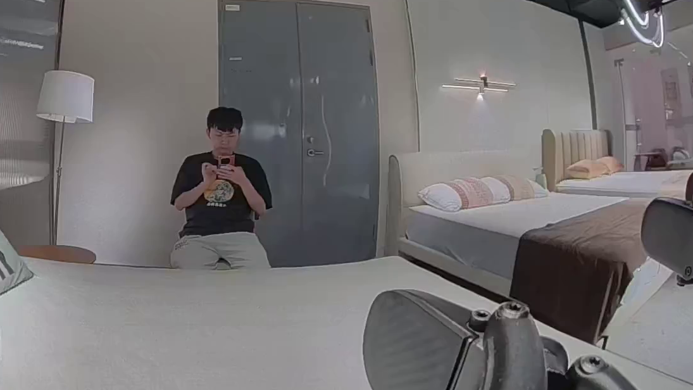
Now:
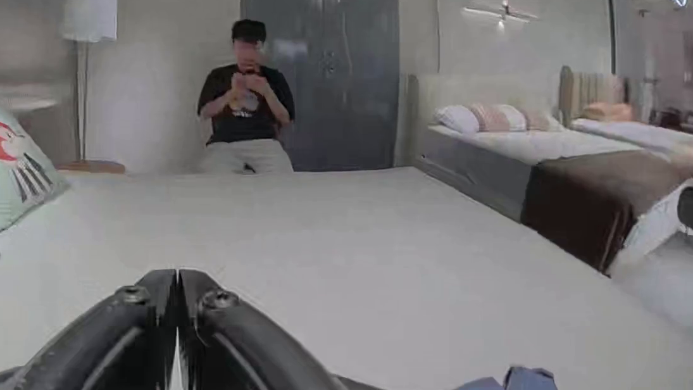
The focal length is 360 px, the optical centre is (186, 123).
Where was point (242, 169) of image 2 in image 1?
[216, 263]
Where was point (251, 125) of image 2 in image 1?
[226, 216]
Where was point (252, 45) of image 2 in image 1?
[227, 133]
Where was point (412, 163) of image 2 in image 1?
[395, 248]
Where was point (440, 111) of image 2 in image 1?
[422, 191]
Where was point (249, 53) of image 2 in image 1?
[225, 141]
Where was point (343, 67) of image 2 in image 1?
[322, 151]
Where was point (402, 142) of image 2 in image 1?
[384, 225]
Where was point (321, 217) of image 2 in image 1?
[295, 317]
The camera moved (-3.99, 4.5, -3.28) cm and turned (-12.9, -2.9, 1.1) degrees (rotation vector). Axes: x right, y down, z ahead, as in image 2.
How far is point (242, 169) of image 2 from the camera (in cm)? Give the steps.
Same point in image 1: (216, 263)
Lens distortion: too large to triangulate
Depth by eye: about 167.1 cm
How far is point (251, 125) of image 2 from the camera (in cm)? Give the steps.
Same point in image 1: (226, 216)
Lens distortion: small
Corrected for the turn = (226, 216) rotated by (12.9, 2.9, -1.1) degrees = (244, 132)
Shift in x = 244 - 251 = -7 px, too small to triangulate
Depth by eye: about 185.1 cm
